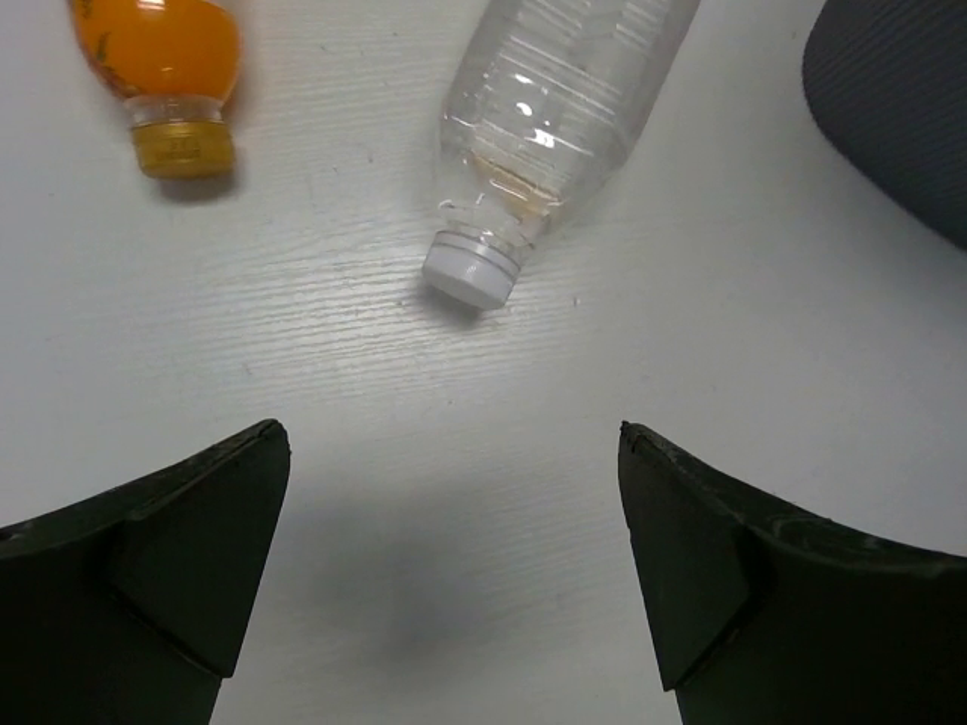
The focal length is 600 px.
Considering only the image's vertical axis, to reach the bottle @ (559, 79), which way does the white cap @ (475, 272) need to move?

up

Quick check: is the white cap @ (475, 272) less than 0.083 m wide?

yes

